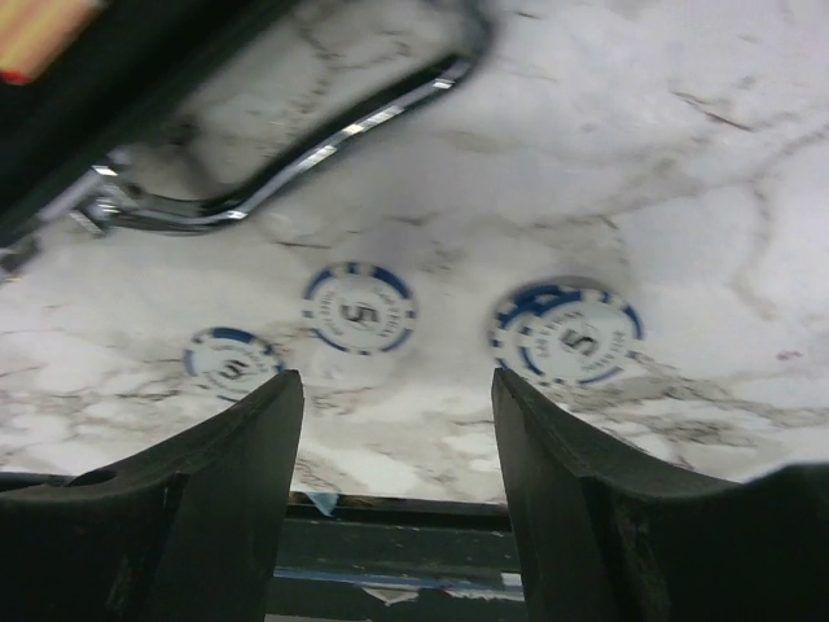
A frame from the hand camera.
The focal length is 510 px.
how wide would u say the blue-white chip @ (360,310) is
Around 0.041 metres, I'd say.
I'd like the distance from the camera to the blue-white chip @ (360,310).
I'd say 0.184 metres.
